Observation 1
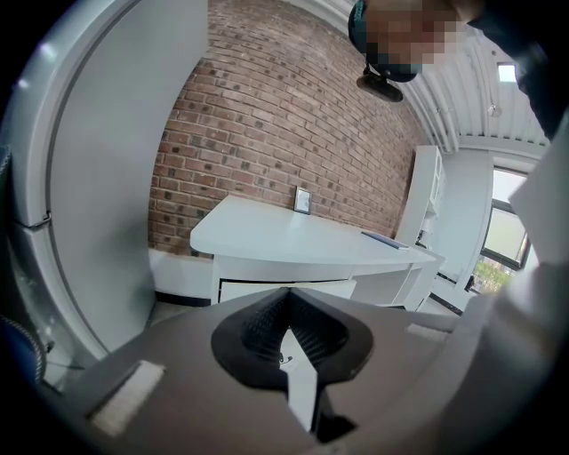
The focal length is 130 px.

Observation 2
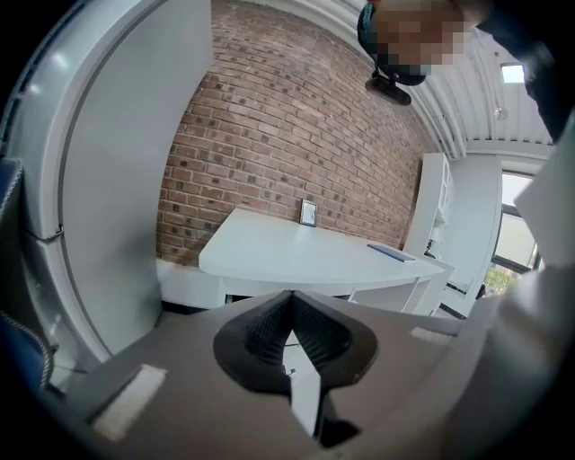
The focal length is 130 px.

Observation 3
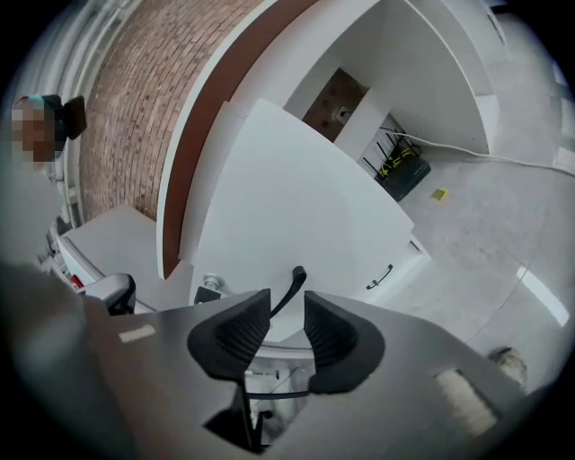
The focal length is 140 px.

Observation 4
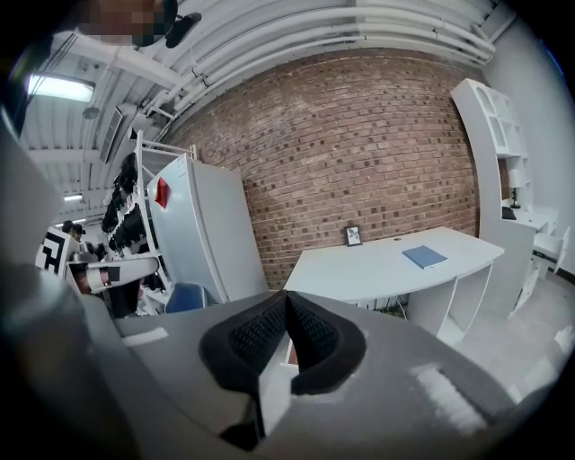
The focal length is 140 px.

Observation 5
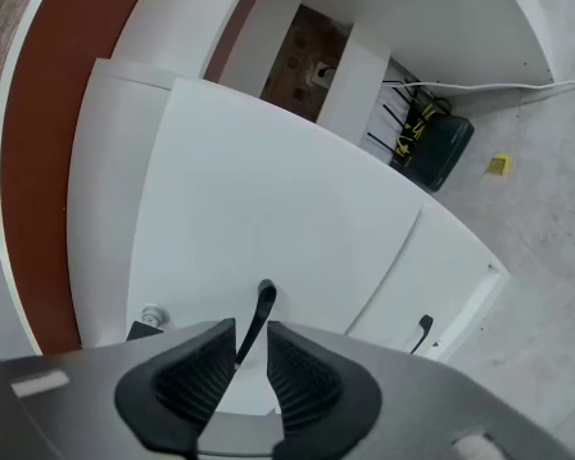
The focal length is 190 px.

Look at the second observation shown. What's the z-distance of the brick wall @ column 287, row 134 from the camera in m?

Looks like 0.654 meters.

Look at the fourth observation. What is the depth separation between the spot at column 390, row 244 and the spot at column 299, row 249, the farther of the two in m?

That's about 0.330 meters.

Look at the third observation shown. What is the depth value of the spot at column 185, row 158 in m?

0.143 meters or so.

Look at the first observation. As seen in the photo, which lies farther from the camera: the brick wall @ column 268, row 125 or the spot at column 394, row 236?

Looks like the spot at column 394, row 236.

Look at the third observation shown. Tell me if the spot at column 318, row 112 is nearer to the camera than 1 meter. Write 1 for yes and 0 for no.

1

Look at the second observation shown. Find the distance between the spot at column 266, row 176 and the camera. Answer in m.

Estimated at 0.676 meters.

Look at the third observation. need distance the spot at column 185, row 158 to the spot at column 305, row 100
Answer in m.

Straight line: 0.628 meters.

